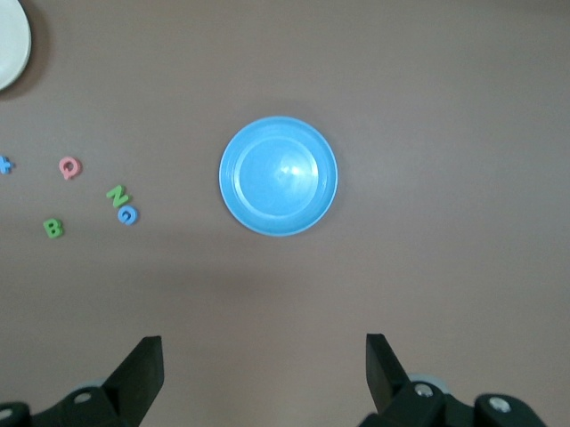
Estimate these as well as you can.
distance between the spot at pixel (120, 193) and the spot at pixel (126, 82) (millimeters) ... 193
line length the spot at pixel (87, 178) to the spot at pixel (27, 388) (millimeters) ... 404
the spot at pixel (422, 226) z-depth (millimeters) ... 601
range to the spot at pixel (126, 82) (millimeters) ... 593
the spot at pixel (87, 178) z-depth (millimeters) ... 605
